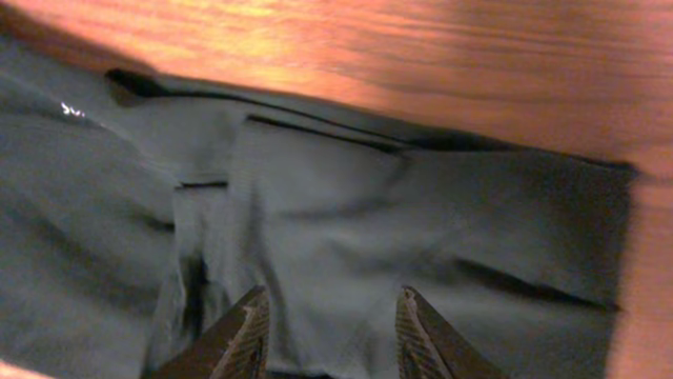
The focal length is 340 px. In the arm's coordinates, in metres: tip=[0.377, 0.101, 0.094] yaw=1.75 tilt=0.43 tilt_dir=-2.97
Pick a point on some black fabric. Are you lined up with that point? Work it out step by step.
Black fabric: pixel (195, 190)
Spot straight below the gripper: (333, 247)
Offset right in the picture ≈ -0.081 m
Offset up in the picture ≈ 0.033 m
Picture right, in the arm's axes = (cos(yaw), sin(yaw)) = (cos(1.75), sin(1.75)) = (-0.178, 0.984)
Picture up, in the arm's axes = (-sin(yaw), cos(yaw)) = (-0.984, -0.178)
Move = offset right × picture right + offset up × picture up = -0.081 × (-0.178, 0.984) + 0.033 × (-0.984, -0.178) = (-0.018, -0.086) m
Goal = tip + move = (0.377, 0.101) + (-0.018, -0.086) = (0.359, 0.015) m
Length of the move = √((-0.018)² + (-0.086)²) = 0.088 m
Lined up (within 0.02 m)? 0.088 ≥ 0.02, so no
